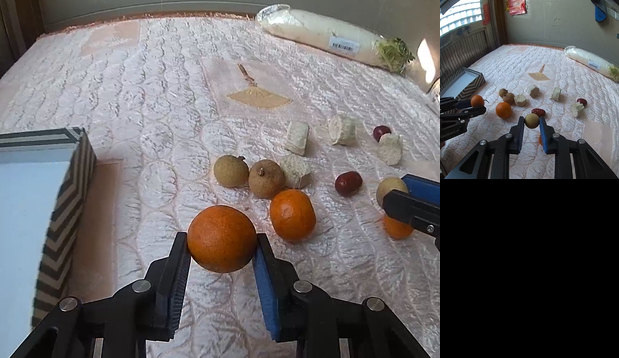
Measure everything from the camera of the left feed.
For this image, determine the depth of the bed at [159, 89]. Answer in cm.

25.8

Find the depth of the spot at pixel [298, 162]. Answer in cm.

19.3

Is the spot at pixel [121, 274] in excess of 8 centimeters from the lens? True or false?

true

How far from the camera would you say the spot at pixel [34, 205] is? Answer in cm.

15.5

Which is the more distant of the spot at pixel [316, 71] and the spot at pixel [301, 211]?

spot at pixel [316, 71]

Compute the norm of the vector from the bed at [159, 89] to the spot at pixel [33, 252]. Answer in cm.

20.8

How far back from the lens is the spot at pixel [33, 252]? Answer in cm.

13.4

